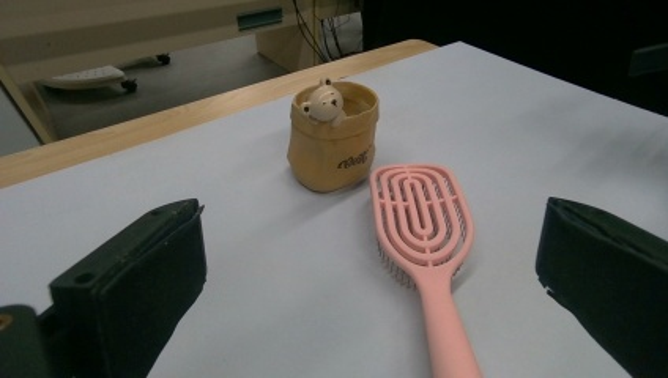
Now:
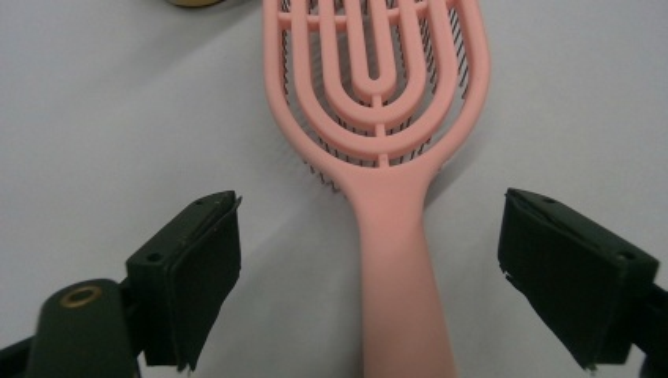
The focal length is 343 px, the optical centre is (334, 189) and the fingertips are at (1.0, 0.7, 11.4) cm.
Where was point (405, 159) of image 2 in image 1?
[440, 264]
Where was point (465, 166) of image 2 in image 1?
[469, 276]
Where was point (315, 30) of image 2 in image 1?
[395, 207]
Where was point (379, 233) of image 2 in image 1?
[432, 297]
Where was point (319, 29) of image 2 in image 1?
[396, 207]
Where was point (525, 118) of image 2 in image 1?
[497, 256]
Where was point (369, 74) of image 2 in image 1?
[421, 227]
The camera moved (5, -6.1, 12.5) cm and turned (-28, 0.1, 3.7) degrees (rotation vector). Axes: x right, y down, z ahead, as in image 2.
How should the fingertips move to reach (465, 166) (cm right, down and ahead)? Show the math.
Match in image 1: (469, 276)
Lens distortion: small
With the camera's turn undone = (469, 276) rotated by (28, -0.1, -3.7) degrees = (469, 96)
Shift in y = 96 - 166 = -70 px
Pixels from centre = 96 - 189 = -93 px
Depth = (focal length · move down - pixels from centre · move ahead) / shift = (343 · (-6.1) - (-93) · 12.5) / (-70) = (-2092.3 - (-1162.5)) / (-70) = -929.8 / (-70) = 13.3 cm
Right of the camera = (x - centre x) · depth / focal length = (465 - 334) · 13.3 / 343 = 5.1 cm
Down from the camera = (y - centre y) · depth / focal length = (166 - 189) · 13.3 / 343 = -0.9 cm
From the fingertips = (right, down, depth) - fingertips = (5.1, -0.9, 13.3) - (1.0, 0.7, 11.4) = (4.1, -1.6, 1.9) cm
If I closed now, would that point be between the fingertips? no
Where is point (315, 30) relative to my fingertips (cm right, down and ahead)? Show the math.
Match in image 1: (395, 207)
Lens distortion: small
With the camera's turn undone = (395, 207) rotated by (28, -0.1, -3.7) degrees = (396, 25)
Shift in x = 396 - 315 = 81 px
Pixels from centre = 396 - 334 = 62 px
Depth = (focal length · move right - pixels from centre · move ahead) / shift = (343 · 5 - 62 · 12.5) / 81 = (1715 - 775) / 81 = 940 / 81 = 11.6 cm
Right of the camera = (x - centre x) · depth / focal length = (315 - 334) · 11.6 / 343 = -0.6 cm
Down from the camera = (y - centre y) · depth / focal length = (30 - 189) · 11.6 / 343 = -5.4 cm
From the fingertips = (right, down, depth) - fingertips = (-0.6, -5.4, 11.6) - (1.0, 0.7, 11.4) = (-1.6, -6.1, 0.2) cm
If I closed now, would that point be between the fingertips? no
